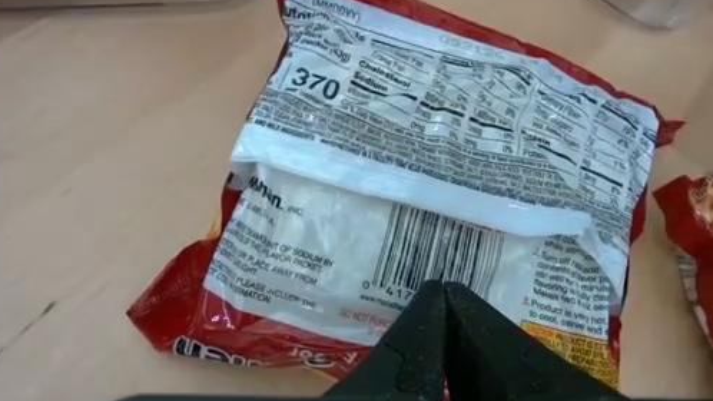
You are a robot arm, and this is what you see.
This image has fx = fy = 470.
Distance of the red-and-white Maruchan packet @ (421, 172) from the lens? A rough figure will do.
12 cm
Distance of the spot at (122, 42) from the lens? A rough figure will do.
14 cm
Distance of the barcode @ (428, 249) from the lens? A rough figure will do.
11 cm
